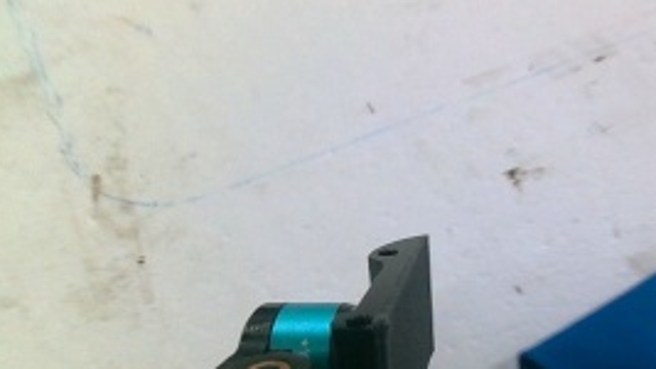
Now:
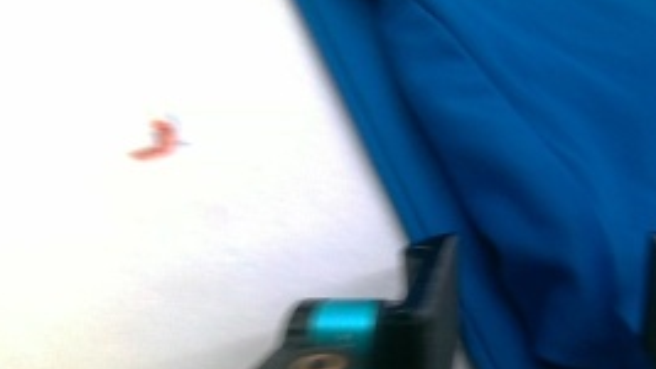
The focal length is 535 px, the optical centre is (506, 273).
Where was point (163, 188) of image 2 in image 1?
out of view
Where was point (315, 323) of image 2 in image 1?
on the gripper
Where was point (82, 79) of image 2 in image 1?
out of view
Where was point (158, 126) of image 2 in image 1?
out of view
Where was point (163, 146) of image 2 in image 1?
out of view
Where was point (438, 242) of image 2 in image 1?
on the gripper
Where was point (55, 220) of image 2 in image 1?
out of view
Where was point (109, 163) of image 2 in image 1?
out of view
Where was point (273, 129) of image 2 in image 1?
out of view
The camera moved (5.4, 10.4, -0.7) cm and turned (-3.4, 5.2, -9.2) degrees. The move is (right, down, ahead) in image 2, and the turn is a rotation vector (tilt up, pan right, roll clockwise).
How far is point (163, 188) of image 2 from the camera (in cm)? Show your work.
Same point in image 1: out of view, so can't triangulate
Estimated depth ≈ 11.1 cm
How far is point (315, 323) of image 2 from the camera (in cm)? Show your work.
Same point in image 1: it moves with the camera, so can't triangulate
Estimated depth ≈ 7.8 cm
